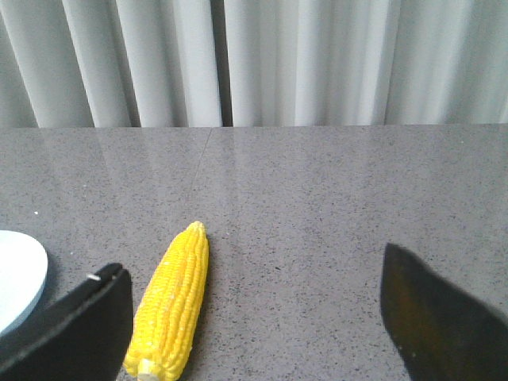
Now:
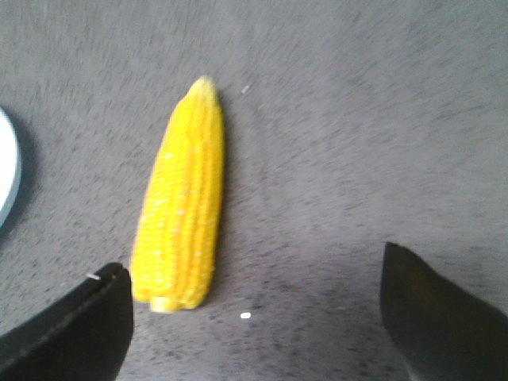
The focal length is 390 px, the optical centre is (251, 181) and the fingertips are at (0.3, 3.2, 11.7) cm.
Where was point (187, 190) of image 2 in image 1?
[178, 283]
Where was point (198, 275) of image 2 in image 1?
[180, 345]
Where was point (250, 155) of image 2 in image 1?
[228, 276]
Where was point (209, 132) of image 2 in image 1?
[199, 251]
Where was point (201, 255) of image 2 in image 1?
[183, 330]
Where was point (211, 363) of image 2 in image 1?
out of view
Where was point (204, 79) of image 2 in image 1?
[198, 222]
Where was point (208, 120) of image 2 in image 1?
[199, 243]
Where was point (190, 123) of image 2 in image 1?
[185, 244]
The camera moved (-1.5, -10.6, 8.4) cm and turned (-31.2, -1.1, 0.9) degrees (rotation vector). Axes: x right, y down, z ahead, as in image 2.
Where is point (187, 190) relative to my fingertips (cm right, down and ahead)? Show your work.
In image 1: (178, 283)
Lens distortion: small
Corrected for the turn = (178, 283) rotated by (31.2, 1.1, -0.9) degrees = (185, 66)
Disparity in y = 66 - 190 = -124 px
Pixels from centre = 66 - 181 = -115 px
Depth = (focal length * move down - pixels from centre * move ahead) / disparity = (390 * (-10.6) - (-115) * 8.4) / (-124) = (-4134 - (-966)) / (-124) = -3168 / (-124) = 25.5 cm
Right of the camera = (x - centre x) * depth / focal length = (187 - 251) * 25.5 / 390 = -4.2 cm
Down from the camera = (y - centre y) * depth / focal length = (190 - 181) * 25.5 / 390 = 0.6 cm
From the fingertips = (right, down, depth) - fingertips = (-4.2, 0.6, 25.5) - (0.3, 3.2, 11.7) = (-4.5, -2.6, 13.8) cm
Would closing now pinch that exact spot? no
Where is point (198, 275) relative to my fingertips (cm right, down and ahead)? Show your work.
In image 1: (180, 345)
Lens distortion: small
Corrected for the turn = (180, 345) rotated by (31.2, 1.1, -0.9) degrees = (193, 124)
Disparity in y = 124 - 275 = -151 px
Pixels from centre = 124 - 181 = -57 px
Depth = (focal length * move down - pixels from centre * move ahead) / disparity = (390 * (-10.6) - (-57) * 8.4) / (-151) = (-4134 - (-478.8)) / (-151) = -3655.2 / (-151) = 24.2 cm
Right of the camera = (x - centre x) * depth / focal length = (198 - 251) * 24.2 / 390 = -3.3 cm
Down from the camera = (y - centre y) * depth / focal length = (275 - 181) * 24.2 / 390 = 5.8 cm
From the fingertips = (right, down, depth) - fingertips = (-3.3, 5.8, 24.2) - (0.3, 3.2, 11.7) = (-3.6, 2.6, 12.5) cm
Would closing now pinch that exact spot? no
